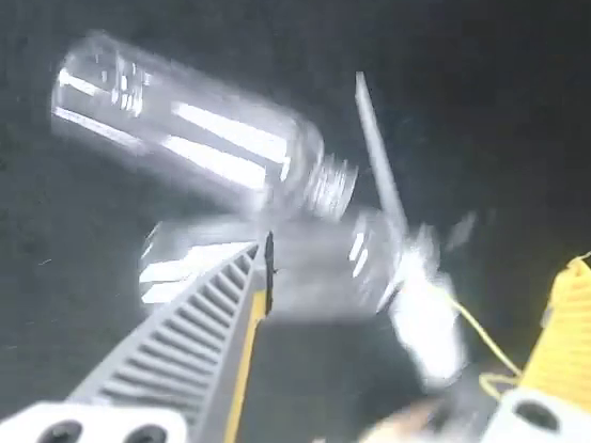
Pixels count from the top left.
How far back from the lens is the bottle at pixel [203, 132]?

0.22 metres

Before I pick it up, is the bottle at pixel [203, 132] wider than 0.02 metres? Yes or no?

yes

how long is the bottle at pixel [203, 132]

0.15 metres

